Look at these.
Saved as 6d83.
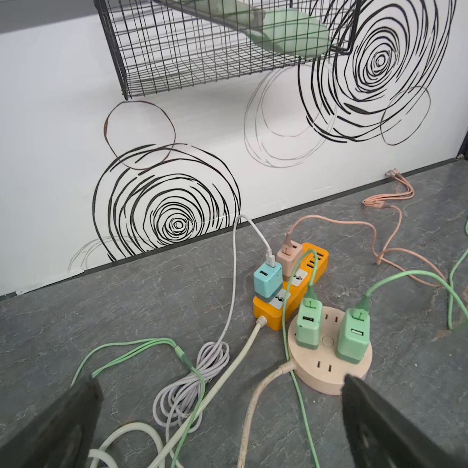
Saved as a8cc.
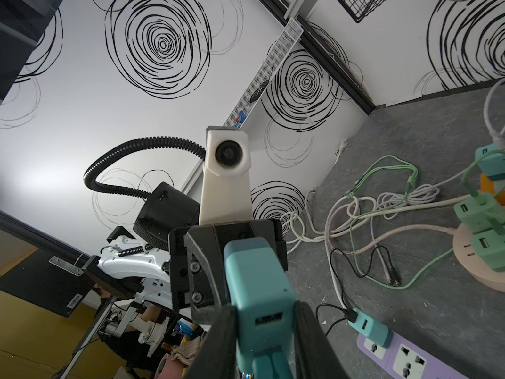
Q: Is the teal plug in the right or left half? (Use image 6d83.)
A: right
